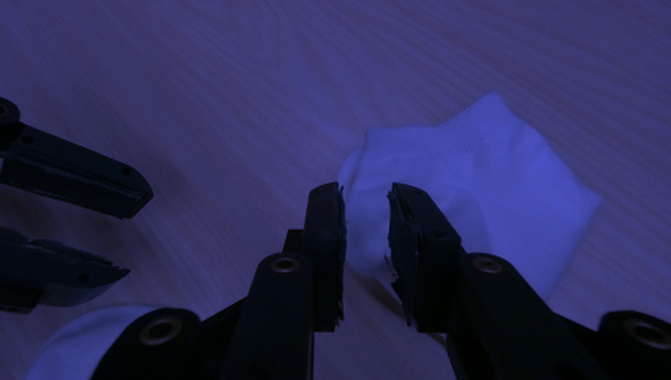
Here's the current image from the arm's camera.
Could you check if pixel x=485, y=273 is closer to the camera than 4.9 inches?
yes
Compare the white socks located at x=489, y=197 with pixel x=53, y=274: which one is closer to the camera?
pixel x=53, y=274
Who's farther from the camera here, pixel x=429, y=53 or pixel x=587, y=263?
pixel x=429, y=53
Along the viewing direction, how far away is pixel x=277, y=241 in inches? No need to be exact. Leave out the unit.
6
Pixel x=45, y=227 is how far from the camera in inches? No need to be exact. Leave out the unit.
6
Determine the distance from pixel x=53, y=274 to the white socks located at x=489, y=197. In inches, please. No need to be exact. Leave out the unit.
5
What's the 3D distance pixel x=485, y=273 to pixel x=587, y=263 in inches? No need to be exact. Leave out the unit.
4
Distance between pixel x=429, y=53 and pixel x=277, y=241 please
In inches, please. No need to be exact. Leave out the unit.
5
